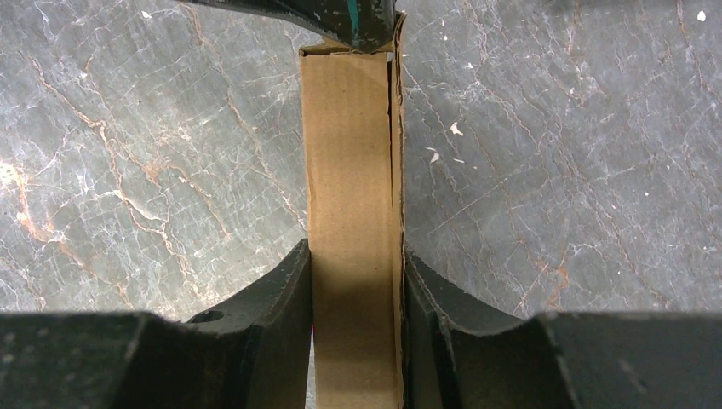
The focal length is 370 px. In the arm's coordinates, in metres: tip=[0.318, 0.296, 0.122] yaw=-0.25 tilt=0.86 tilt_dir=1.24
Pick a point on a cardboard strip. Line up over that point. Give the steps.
Cardboard strip: pixel (349, 80)
Going straight down, the gripper lands at: (355, 247)
Gap right in the image: about -0.003 m
Gap up in the image: about 0.059 m
Image right, in the arm's axes = (cos(yaw), sin(yaw)) = (cos(-0.25), sin(-0.25)) = (0.969, -0.247)
Image up, in the arm's axes = (-sin(yaw), cos(yaw)) = (0.247, 0.969)
Move = gap right * image right + gap up * image up = -0.003 * (0.969, -0.247) + 0.059 * (0.247, 0.969) = (0.012, 0.058) m
Target = tip + move = (0.318, 0.296) + (0.012, 0.058) = (0.330, 0.354) m
Length of the move = sqrt(0.012^2 + 0.058^2) = 0.059 m
Lined up before moving (within 0.02 m)? 0.059 >= 0.02, so no
